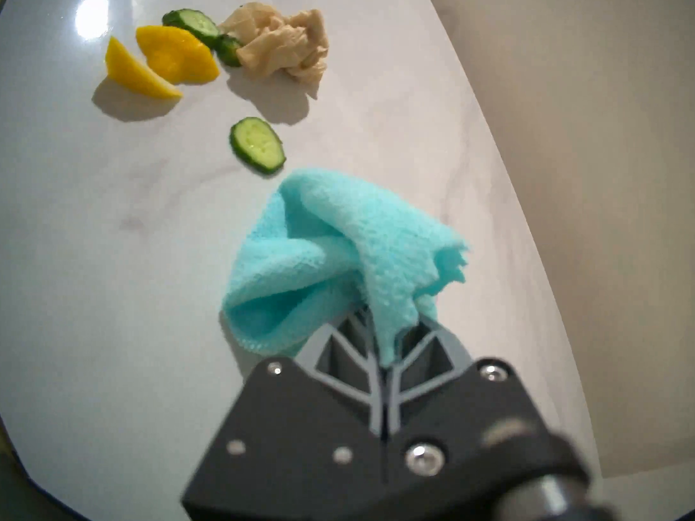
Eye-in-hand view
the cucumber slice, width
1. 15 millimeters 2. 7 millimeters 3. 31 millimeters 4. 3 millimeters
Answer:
3
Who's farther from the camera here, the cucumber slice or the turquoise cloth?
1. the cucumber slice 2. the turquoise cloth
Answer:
1
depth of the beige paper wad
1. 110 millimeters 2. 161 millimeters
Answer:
2
